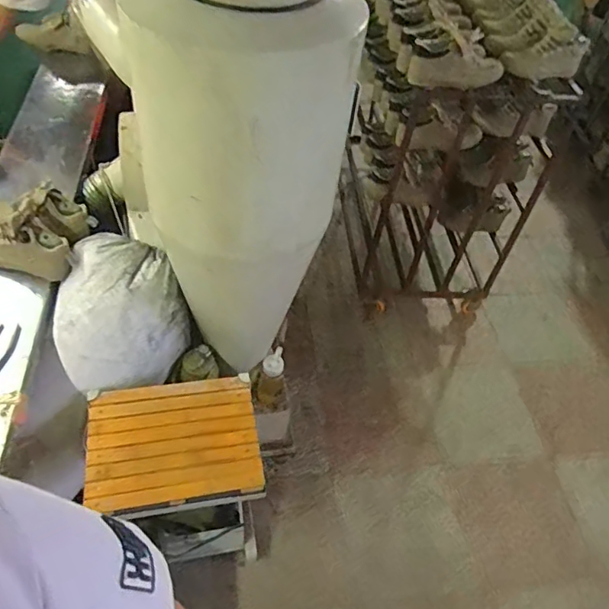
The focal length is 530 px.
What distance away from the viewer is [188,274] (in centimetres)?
111.6

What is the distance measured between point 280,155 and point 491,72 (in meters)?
0.859

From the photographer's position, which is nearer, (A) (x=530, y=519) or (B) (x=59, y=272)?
(B) (x=59, y=272)

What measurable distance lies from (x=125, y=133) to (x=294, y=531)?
1.235 metres

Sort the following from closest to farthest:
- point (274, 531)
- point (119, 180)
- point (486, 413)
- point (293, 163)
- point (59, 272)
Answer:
point (293, 163) → point (59, 272) → point (119, 180) → point (274, 531) → point (486, 413)

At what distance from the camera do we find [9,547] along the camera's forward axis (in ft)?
0.630

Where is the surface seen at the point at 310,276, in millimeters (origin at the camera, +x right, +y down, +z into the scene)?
(24, -117, 2224)

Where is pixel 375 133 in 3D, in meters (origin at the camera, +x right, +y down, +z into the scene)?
(0.237, -0.573, 1.777)

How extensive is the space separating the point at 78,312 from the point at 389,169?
1045 mm

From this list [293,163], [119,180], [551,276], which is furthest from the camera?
[551,276]

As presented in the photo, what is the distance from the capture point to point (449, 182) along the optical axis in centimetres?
185.3

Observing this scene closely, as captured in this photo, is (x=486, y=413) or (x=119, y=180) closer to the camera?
(x=119, y=180)

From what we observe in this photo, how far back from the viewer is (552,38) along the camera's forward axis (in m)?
1.494

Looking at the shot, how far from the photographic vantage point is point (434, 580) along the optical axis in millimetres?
1505

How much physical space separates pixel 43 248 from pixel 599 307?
2263 millimetres

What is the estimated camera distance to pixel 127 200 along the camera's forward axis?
1404 millimetres

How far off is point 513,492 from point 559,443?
26.9 cm

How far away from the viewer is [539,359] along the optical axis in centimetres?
208.3

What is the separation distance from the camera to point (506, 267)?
92.17 inches

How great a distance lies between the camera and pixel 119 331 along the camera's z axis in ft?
4.012

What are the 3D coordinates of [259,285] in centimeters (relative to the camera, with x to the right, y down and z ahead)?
(-10.3, -4.4, 119.6)

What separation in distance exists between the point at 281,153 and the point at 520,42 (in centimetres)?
110.4

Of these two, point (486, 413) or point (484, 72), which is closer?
point (484, 72)
